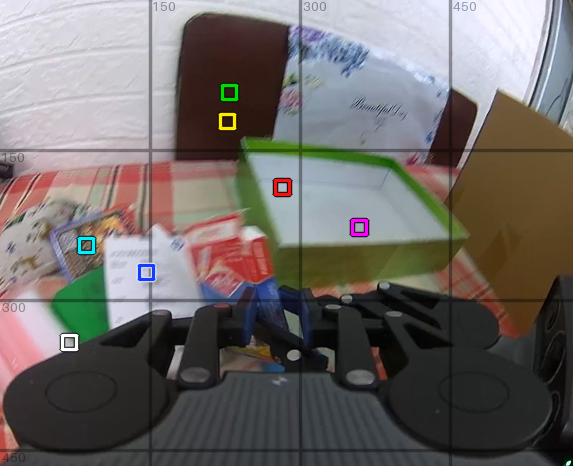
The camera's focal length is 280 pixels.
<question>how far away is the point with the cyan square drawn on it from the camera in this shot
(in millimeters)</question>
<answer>208 millimeters</answer>
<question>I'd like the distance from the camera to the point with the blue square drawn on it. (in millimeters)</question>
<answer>186 millimeters</answer>
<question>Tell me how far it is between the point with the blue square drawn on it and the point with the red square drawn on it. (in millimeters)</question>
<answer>257 millimeters</answer>
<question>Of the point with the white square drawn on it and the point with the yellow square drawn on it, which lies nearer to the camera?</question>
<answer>the point with the white square drawn on it</answer>
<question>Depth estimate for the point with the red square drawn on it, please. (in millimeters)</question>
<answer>404 millimeters</answer>
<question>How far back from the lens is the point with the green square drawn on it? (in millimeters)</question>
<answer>381 millimeters</answer>
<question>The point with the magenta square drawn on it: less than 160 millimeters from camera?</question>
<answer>no</answer>
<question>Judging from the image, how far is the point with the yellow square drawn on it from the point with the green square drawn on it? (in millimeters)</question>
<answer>49 millimeters</answer>
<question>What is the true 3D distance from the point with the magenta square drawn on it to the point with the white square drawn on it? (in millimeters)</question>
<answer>362 millimeters</answer>
